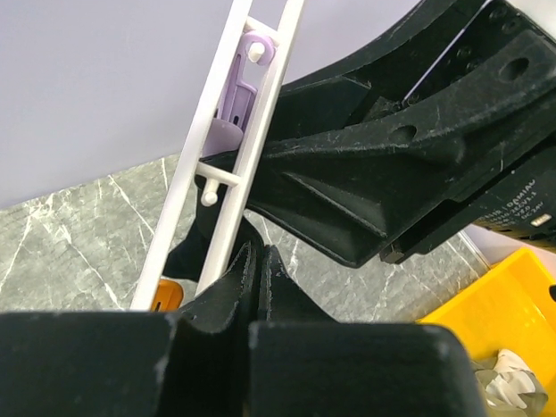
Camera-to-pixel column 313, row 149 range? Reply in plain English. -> The scene depth at pixel column 313, row 149 is 122 millimeters.
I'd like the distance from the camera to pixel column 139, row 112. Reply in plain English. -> From the look of it, pixel column 139, row 112 is 503 millimeters from the camera.
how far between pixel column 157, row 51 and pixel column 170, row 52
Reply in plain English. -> The real-world distance between pixel column 157, row 51 and pixel column 170, row 52 is approximately 18 millimeters.
